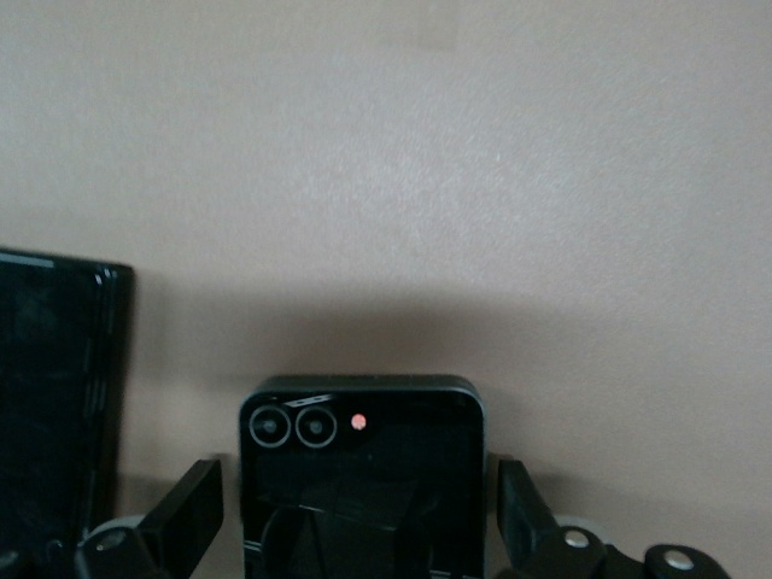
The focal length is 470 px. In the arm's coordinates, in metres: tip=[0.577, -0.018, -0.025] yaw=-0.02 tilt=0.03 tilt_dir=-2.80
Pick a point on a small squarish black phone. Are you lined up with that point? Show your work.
Small squarish black phone: pixel (362, 477)
Where the gripper would land: (360, 471)
Error right in the image ≈ 0.004 m
Error up in the image ≈ 0.014 m
Image right, in the arm's axes = (cos(yaw), sin(yaw)) = (cos(-0.02), sin(-0.02)) = (1.000, -0.020)
Image up, in the arm's axes = (-sin(yaw), cos(yaw)) = (0.020, 1.000)
Move = error right * image right + error up * image up = 0.004 * (1.000, -0.020) + 0.014 * (0.020, 1.000) = (0.004, 0.014) m
New position = tip + move = (0.577, -0.018) + (0.004, 0.014) = (0.581, -0.004) m
Distance to move = sqrt(0.004^2 + 0.014^2) = 0.015 m
Lined up (within 0.02 m)? 0.015 < 0.02, so yes
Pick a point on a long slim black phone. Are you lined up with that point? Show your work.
Long slim black phone: pixel (53, 399)
Where the gripper would land: (360, 471)
Error right in the image ≈ -0.089 m
Error up in the image ≈ 0.035 m
Image right, in the arm's axes = (cos(yaw), sin(yaw)) = (cos(-0.02), sin(-0.02)) = (1.000, -0.020)
Image up, in the arm's axes = (-sin(yaw), cos(yaw)) = (0.020, 1.000)
Move = error right * image right + error up * image up = -0.089 * (1.000, -0.020) + 0.035 * (0.020, 1.000) = (-0.088, 0.037) m
New position = tip + move = (0.577, -0.018) + (-0.088, 0.037) = (0.489, 0.019) m
Distance to move = sqrt((-0.088)^2 + 0.037^2) = 0.095 m
Lined up (within 0.02 m)? 0.095 >= 0.02, so no
